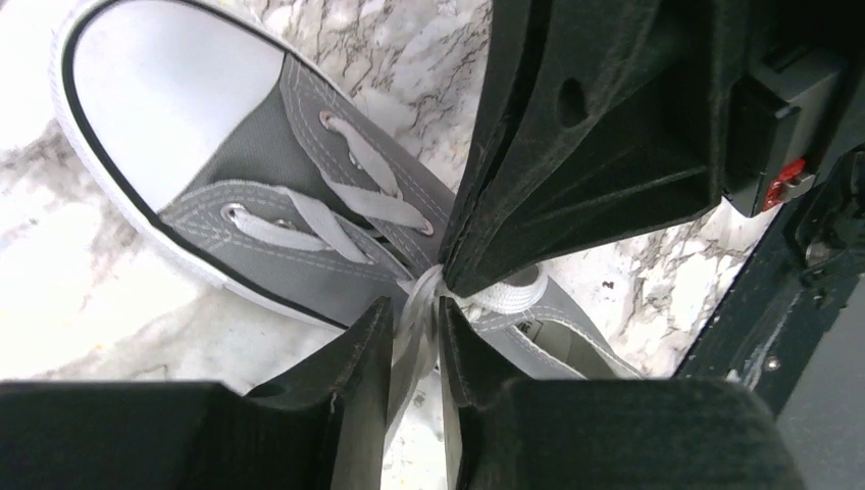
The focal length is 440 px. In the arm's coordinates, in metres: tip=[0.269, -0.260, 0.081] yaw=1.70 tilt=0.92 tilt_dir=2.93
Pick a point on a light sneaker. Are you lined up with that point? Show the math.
Light sneaker: pixel (236, 155)
Where the gripper would land if lowered straight down: (415, 306)
Offset right in the picture ~ -0.054 m
Offset up in the picture ~ 0.049 m
Picture right, in the arm's axes = (cos(yaw), sin(yaw)) = (cos(1.70), sin(1.70)) = (-0.129, 0.992)
Picture up, in the arm's axes = (-sin(yaw), cos(yaw)) = (-0.992, -0.129)
Move = offset right * picture right + offset up * picture up = -0.054 * (-0.129, 0.992) + 0.049 * (-0.992, -0.129) = (-0.042, -0.060) m
Goal = tip + move = (0.269, -0.260) + (-0.042, -0.060) = (0.227, -0.320) m
Length of the move = sqrt((-0.042)**2 + (-0.060)**2) = 0.073 m
Lined up (within 0.02 m)? 0.073 >= 0.02, so no
